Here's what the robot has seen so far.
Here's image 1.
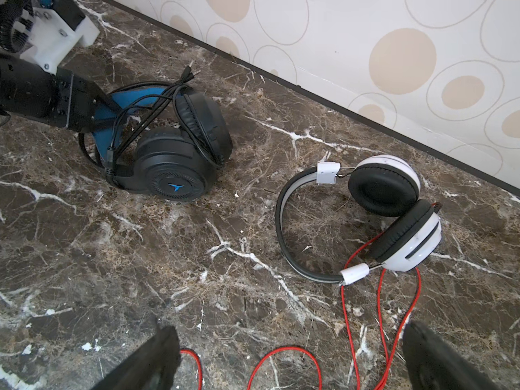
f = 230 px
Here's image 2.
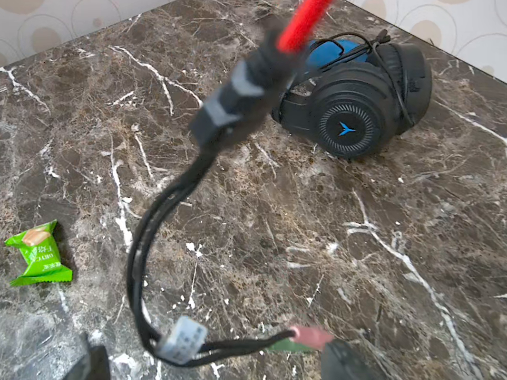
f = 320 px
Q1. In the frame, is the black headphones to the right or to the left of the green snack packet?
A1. right

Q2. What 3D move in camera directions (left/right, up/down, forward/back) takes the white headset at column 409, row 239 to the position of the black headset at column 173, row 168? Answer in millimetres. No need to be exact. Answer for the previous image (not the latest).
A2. 288 mm to the left, 81 mm up, 1 mm forward

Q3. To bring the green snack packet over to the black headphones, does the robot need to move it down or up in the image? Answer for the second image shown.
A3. up

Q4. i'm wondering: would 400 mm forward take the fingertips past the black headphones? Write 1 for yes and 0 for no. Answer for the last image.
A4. 1

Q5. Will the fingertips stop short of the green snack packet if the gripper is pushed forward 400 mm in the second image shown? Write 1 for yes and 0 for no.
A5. 0

